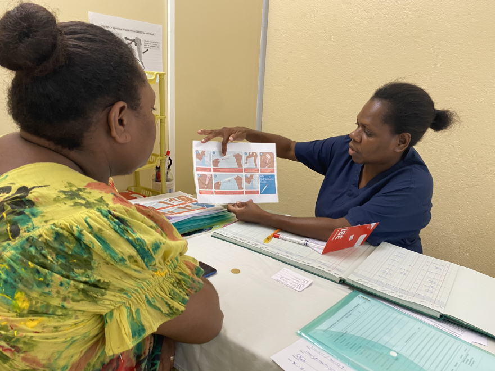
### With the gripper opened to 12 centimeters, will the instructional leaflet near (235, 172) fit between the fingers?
no

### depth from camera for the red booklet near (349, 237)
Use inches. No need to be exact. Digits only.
47

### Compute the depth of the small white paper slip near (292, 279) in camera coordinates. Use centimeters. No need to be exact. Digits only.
103

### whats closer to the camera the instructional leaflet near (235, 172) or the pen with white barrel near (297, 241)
pen with white barrel

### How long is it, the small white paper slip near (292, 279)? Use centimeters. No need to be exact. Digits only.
10

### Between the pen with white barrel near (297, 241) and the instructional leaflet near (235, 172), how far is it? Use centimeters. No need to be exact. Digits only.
36

